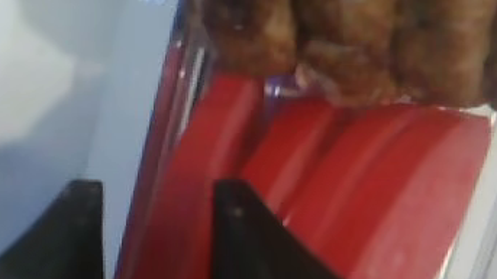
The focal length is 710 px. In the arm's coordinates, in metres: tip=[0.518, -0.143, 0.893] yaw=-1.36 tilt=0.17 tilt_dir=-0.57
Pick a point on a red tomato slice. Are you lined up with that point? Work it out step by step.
Red tomato slice: at (210, 152)
Going straight down, the gripper lands at: (158, 227)
Error right in the picture ≈ 0.011 m
Error up in the picture ≈ 0.011 m
Picture right, in the arm's axes = (cos(yaw), sin(yaw)) = (cos(-1.36), sin(-1.36)) = (0.209, -0.978)
Picture up, in the arm's axes = (-sin(yaw), cos(yaw)) = (0.978, 0.209)
Move = error right × picture right + error up × picture up = 0.011 × (0.209, -0.978) + 0.011 × (0.978, 0.209) = (0.013, -0.008) m
Target = tip + move = (0.518, -0.143) + (0.013, -0.008) = (0.531, -0.151) m
Distance to move = √(0.013² + (-0.008)²) = 0.015 m
Lined up (within 0.02 m)? 0.015 < 0.02, so yes
